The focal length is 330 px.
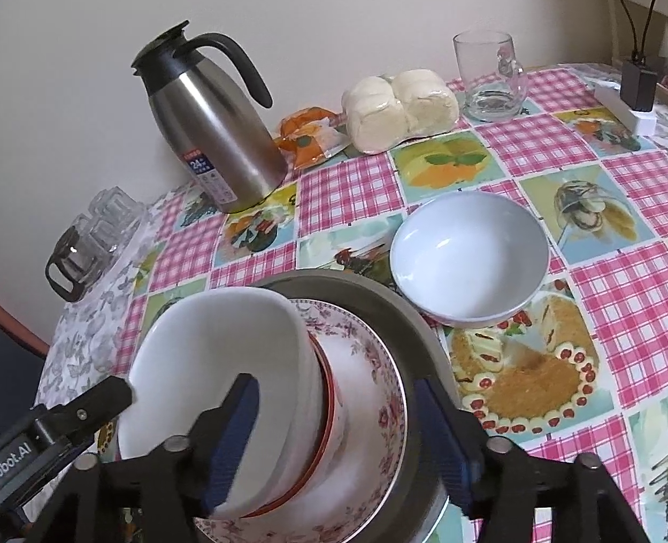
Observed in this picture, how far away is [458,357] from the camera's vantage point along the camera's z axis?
0.22 metres

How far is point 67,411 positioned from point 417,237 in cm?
24.9

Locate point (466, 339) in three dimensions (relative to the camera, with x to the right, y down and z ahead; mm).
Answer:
(99, 50, 228)

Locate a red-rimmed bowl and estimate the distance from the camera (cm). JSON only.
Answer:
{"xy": [329, 392], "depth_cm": 13.9}

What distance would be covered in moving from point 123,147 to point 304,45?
0.42m

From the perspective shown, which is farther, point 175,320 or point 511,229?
point 511,229

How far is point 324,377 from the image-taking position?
13.9 cm

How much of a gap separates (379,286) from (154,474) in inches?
6.77

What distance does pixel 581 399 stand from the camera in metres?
0.17

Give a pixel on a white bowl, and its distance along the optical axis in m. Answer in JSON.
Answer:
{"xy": [222, 344], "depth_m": 0.170}

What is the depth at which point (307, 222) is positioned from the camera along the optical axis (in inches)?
14.77

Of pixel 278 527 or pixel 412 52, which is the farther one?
pixel 412 52

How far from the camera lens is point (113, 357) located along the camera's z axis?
1.246 ft

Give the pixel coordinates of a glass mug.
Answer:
[489,77]

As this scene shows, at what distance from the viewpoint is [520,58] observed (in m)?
0.45

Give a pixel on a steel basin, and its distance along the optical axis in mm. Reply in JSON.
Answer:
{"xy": [414, 344], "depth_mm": 179}

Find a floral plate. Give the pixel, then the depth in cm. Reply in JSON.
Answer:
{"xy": [371, 430], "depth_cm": 18.2}

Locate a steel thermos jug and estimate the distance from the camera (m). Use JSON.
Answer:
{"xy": [214, 136], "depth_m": 0.370}

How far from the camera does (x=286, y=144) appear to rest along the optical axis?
45.9 cm

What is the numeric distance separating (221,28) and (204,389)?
1.789ft

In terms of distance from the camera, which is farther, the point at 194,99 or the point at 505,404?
the point at 194,99

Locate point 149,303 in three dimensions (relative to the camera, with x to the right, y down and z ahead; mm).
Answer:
(-261, 42, 411)

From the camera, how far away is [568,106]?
34.3 cm
